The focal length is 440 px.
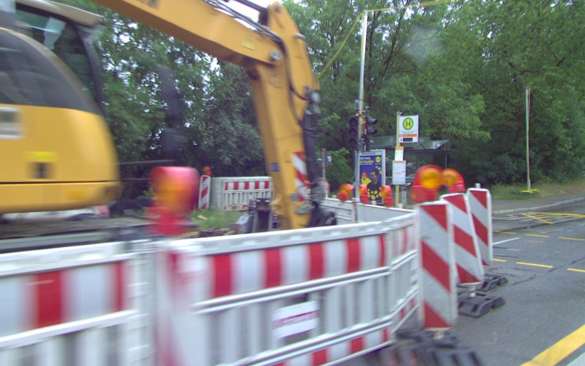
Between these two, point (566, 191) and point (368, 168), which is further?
point (566, 191)

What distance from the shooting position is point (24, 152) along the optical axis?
8.34 ft

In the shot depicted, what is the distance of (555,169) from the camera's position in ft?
108

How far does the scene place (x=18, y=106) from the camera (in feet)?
8.20

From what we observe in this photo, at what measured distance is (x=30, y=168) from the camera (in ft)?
8.43

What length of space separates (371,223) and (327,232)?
1.51 m

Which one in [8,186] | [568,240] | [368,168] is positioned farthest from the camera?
[368,168]

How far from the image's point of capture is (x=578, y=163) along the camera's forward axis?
3551cm

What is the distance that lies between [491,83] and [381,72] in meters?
16.3

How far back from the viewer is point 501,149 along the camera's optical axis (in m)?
32.3

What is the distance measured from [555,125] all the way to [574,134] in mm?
1407

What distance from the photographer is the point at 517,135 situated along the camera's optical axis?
3317 centimetres

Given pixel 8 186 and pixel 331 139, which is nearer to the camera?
pixel 8 186

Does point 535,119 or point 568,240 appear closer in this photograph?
point 568,240

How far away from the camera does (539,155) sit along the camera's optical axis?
100 ft

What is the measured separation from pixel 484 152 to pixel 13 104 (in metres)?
32.7

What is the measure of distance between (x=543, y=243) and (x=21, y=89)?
10.4 metres

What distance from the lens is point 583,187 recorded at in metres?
32.5

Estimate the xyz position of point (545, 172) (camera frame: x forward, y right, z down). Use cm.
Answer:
(3113, 1636, -72)

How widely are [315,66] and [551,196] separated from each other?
24.8 metres

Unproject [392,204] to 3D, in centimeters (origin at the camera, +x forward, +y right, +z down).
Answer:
(1896, 405, 85)

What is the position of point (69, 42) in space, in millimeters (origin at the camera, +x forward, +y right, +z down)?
(4059, -2203, -1333)

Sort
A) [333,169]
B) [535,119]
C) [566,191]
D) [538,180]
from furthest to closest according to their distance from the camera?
[535,119]
[538,180]
[566,191]
[333,169]
